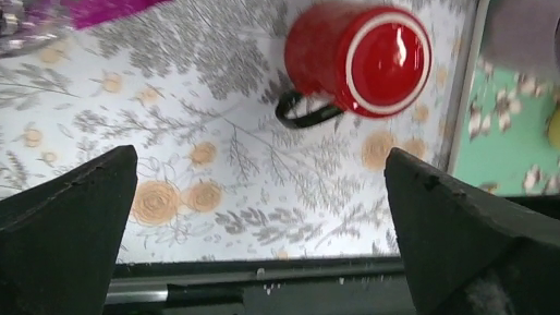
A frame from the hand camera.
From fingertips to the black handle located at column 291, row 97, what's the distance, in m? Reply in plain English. Measured at the fingertips, my distance to the black handle located at column 291, row 97 is 0.218 metres.
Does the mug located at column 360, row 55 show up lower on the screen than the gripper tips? No.
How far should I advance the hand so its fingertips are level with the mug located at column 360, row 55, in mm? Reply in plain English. In the gripper's forward direction, the gap from the tips to the mug located at column 360, row 55 measures 126 millimetres.
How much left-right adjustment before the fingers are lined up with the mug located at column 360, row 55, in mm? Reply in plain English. For the fingers to line up with the mug located at column 360, row 55, the hand should shift 67 millimetres right.
